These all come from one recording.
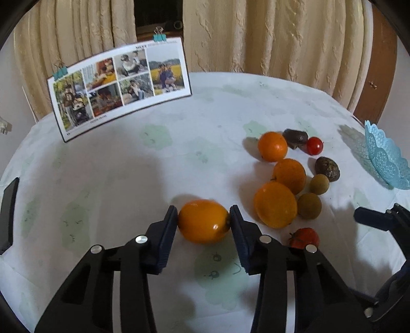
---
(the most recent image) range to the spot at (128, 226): 13.0 cm
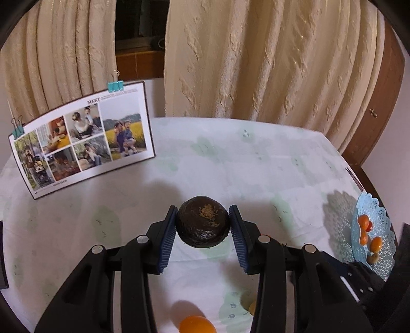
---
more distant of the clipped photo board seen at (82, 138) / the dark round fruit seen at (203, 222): The clipped photo board
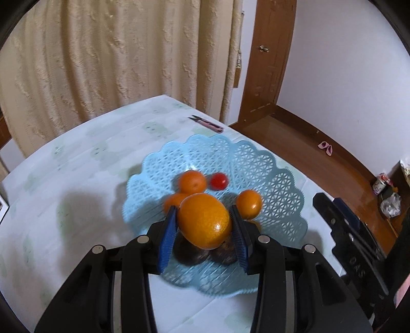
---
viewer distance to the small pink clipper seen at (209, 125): 36.3 cm
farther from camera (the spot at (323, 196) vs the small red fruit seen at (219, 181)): The small red fruit seen at (219, 181)
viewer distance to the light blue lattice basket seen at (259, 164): 23.0 cm
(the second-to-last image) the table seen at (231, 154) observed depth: 31.9 cm
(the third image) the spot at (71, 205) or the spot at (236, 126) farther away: The spot at (236, 126)
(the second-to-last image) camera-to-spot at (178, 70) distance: 46.7 cm
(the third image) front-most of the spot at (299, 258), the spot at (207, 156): The spot at (299, 258)
